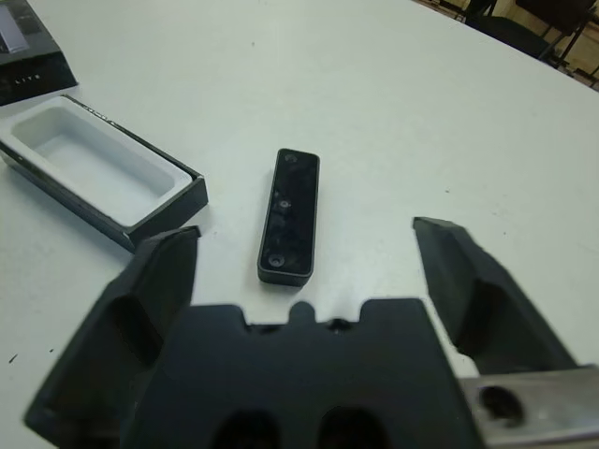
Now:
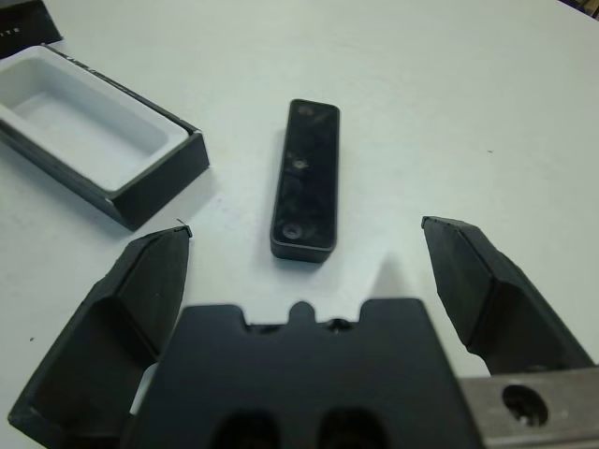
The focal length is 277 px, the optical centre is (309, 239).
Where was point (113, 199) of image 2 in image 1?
[129, 234]
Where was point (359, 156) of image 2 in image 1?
[336, 196]
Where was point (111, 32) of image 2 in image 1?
[122, 81]
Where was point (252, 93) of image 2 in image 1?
[245, 140]
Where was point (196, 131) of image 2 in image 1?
[199, 176]
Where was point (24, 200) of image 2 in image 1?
[46, 230]
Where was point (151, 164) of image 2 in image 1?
[161, 203]
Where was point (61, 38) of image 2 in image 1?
[77, 84]
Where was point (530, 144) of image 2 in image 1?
[481, 186]
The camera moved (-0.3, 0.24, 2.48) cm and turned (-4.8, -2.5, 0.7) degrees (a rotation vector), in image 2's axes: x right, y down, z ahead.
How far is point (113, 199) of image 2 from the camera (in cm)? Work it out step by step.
In image 1: (129, 234)
Lens distortion: small
Without the rotation = (129, 234) rotated by (4.8, 2.5, -0.7) degrees = (145, 213)
Shift in x = 145 - 113 = 32 px
Pixels from centre = 145 - 309 = -164 px
Depth = (focal length × move right - pixels from centre × move ahead) / shift = (277 × (-0.3) - (-164) × 2.48) / 32 = (-83.1 - (-406.72)) / 32 = 323.62 / 32 = 10.1 cm
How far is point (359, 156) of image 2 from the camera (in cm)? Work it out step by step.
In image 1: (336, 196)
Lens distortion: small
Without the rotation = (336, 196) rotated by (4.8, 2.5, -0.7) degrees = (348, 171)
Shift in y = 171 - 156 = 15 px
Pixels from centre = 171 - 239 = -68 px
Depth = (focal length × move down - pixels from centre × move ahead) / shift = (277 × 0.24 - (-68) × 2.48) / 15 = (66.48 - (-168.64)) / 15 = 235.12 / 15 = 15.7 cm
